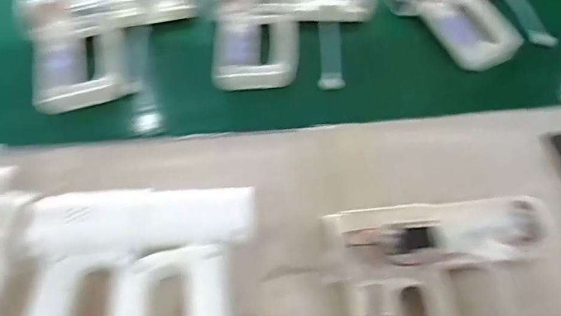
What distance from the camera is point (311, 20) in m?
0.640

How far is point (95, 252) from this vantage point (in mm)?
438

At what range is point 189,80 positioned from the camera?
22.81 inches

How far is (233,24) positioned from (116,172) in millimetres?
261

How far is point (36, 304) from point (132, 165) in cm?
15.0

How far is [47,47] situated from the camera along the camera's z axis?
56.3 cm

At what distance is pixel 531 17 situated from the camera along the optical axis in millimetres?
679

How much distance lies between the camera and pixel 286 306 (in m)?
0.430

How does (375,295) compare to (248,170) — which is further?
(248,170)

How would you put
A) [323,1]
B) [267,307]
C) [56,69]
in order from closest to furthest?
[267,307] → [56,69] → [323,1]

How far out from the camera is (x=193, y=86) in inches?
22.77

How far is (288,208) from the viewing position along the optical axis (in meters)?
0.471

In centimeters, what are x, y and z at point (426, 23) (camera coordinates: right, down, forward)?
(20.1, -18.4, 65.7)

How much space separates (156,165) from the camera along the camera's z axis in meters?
0.486

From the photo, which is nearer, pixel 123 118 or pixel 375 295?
pixel 375 295

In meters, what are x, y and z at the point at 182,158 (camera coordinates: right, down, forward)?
(-0.100, 0.000, 0.489)

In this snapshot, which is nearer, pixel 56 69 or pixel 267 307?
pixel 267 307

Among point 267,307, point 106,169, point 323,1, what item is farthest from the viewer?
point 323,1

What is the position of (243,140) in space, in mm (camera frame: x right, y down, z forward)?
(-37, -18, 489)

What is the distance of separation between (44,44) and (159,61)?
135 millimetres

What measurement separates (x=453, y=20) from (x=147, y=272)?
508mm

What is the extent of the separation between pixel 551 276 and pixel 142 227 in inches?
15.05

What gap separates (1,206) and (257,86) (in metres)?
0.306
